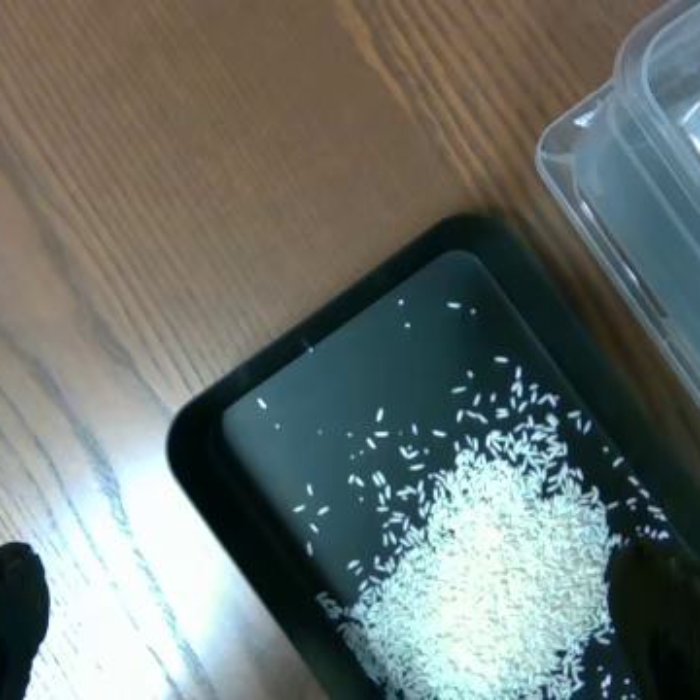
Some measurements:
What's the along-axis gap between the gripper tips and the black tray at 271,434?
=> 20.2 centimetres
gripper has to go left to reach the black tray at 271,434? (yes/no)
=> Yes
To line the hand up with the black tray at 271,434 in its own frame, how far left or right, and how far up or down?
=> 2.5 centimetres left / 10.9 centimetres down
